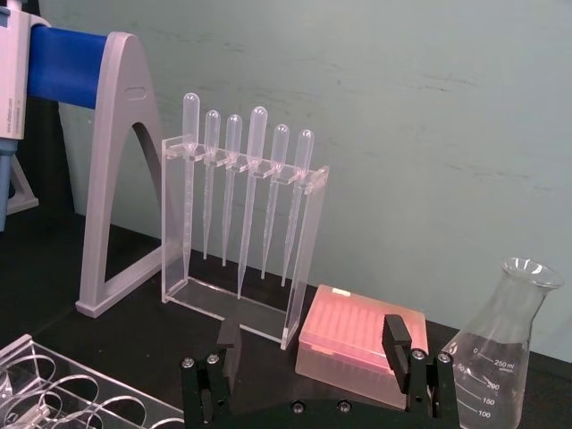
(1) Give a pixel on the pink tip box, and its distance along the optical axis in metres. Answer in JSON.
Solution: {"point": [357, 343], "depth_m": 0.313}
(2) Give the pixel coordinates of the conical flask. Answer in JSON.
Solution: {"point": [500, 343]}
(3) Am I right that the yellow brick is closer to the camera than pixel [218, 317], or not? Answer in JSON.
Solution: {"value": null}
